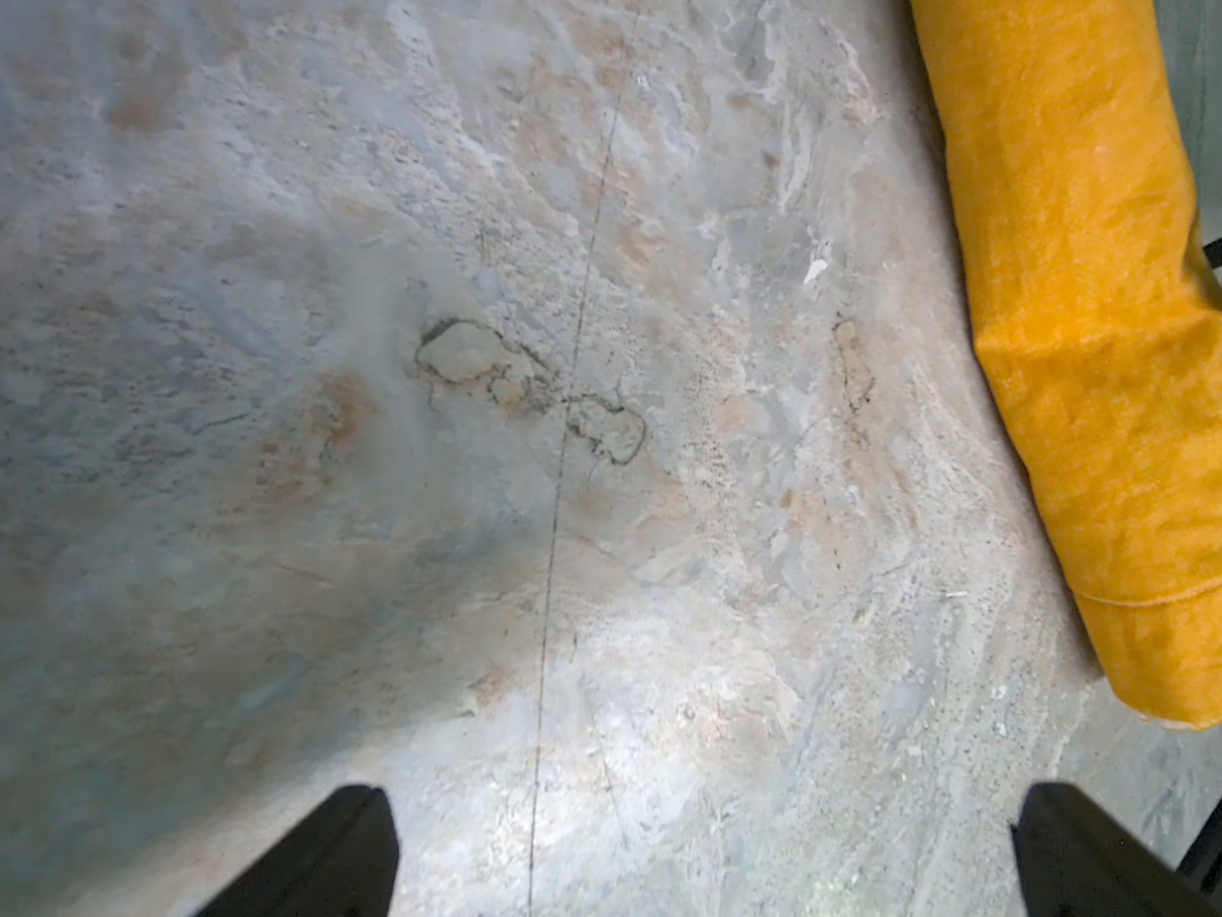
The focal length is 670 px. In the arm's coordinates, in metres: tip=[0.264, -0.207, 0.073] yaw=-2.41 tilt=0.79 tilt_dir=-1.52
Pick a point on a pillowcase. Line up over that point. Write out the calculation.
Pillowcase: pixel (1093, 298)
Going straight down, the gripper lands at: (553, 703)
Gap right in the picture ≈ 0.163 m
Gap up in the picture ≈ 0.102 m
Picture right, in the arm's axes = (cos(yaw), sin(yaw)) = (cos(-2.41), sin(-2.41)) = (-0.744, -0.668)
Picture up, in the arm's axes = (-sin(yaw), cos(yaw)) = (0.668, -0.744)
Move = gap right × picture right + gap up × picture up = 0.163 × (-0.744, -0.668) + 0.102 × (0.668, -0.744) = (-0.053, -0.185) m
Target = tip + move = (0.264, -0.207) + (-0.053, -0.185) = (0.211, -0.392) m
Length of the move = √((-0.053)² + (-0.185)²) = 0.192 m
Lined up before the move (within 0.02 m)? 0.192 ≥ 0.02, so no
